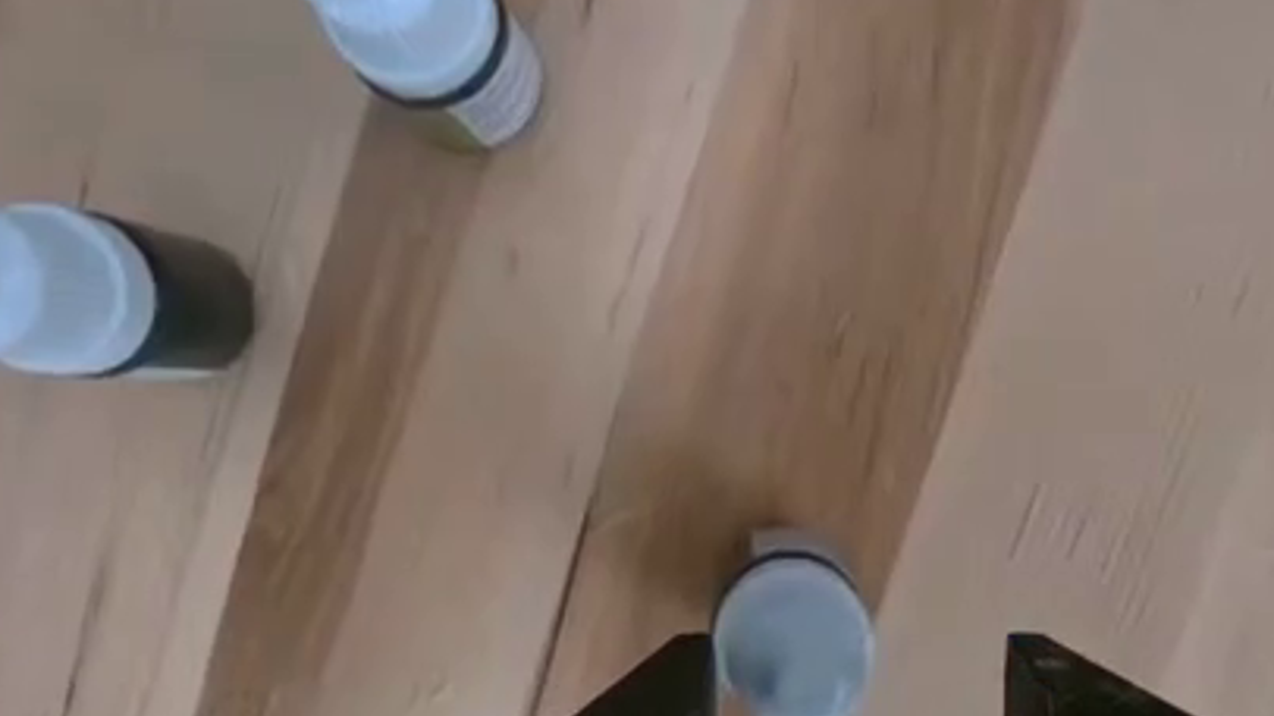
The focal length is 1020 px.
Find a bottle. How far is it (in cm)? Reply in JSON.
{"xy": [54, 290], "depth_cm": 10.2}
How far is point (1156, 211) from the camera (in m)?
0.141
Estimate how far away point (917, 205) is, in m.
0.140
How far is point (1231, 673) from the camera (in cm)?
14.9
